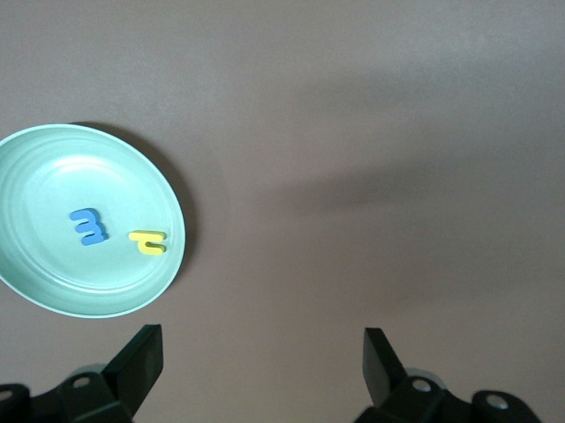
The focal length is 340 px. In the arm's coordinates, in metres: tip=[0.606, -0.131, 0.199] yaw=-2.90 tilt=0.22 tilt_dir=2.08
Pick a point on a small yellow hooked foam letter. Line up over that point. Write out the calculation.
Small yellow hooked foam letter: at (146, 238)
Where the gripper would land: (264, 217)
Gap right in the image ≈ -0.120 m
Gap up in the image ≈ -0.015 m
Image right, in the arm's axes = (cos(yaw), sin(yaw)) = (cos(-2.90), sin(-2.90)) = (-0.971, -0.239)
Image up, in the arm's axes = (-sin(yaw), cos(yaw)) = (0.239, -0.971)
Move = gap right · image right + gap up · image up = -0.120 · (-0.971, -0.239) + (-0.015) · (0.239, -0.971) = (0.113, 0.043) m
Target = tip + move = (0.606, -0.131) + (0.113, 0.043) = (0.719, -0.088) m
Length of the move = √(0.113² + 0.043²) = 0.121 m
Lined up to begin with (within 0.02 m)? 0.121 ≥ 0.02, so no
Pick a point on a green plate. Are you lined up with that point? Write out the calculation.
Green plate: at (77, 264)
Where the gripper would land: (264, 217)
Gap right in the image ≈ -0.201 m
Gap up in the image ≈ -0.045 m
Image right, in the arm's axes = (cos(yaw), sin(yaw)) = (cos(-2.90), sin(-2.90)) = (-0.971, -0.239)
Image up, in the arm's axes = (-sin(yaw), cos(yaw)) = (0.239, -0.971)
Move = gap right · image right + gap up · image up = -0.201 · (-0.971, -0.239) + (-0.045) · (0.239, -0.971) = (0.184, 0.092) m
Target = tip + move = (0.606, -0.131) + (0.184, 0.092) = (0.790, -0.039) m
Length of the move = √(0.184² + 0.092²) = 0.206 m
Lined up (within 0.02 m)? 0.206 ≥ 0.02, so no
